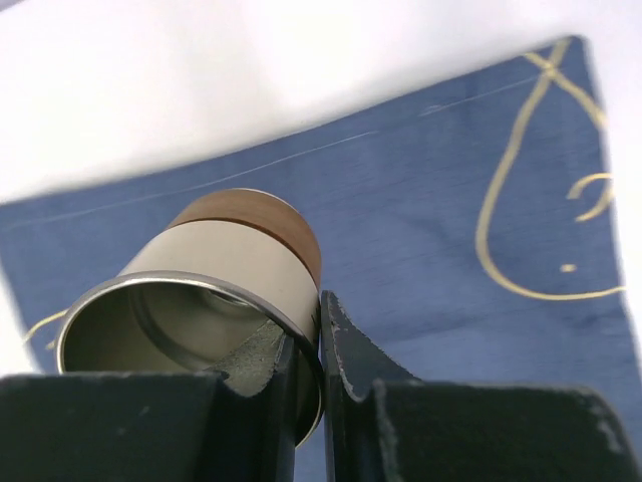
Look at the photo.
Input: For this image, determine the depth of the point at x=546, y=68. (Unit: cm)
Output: approximately 28.4 centimeters
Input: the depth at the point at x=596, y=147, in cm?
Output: approximately 28.9 centimeters
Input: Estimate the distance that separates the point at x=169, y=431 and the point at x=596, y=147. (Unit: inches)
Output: approximately 13.7 inches
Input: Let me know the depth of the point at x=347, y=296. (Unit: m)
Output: approximately 0.334 meters
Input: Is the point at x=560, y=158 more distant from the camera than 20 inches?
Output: no
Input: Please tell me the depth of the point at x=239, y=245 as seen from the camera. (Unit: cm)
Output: approximately 11.6 centimeters
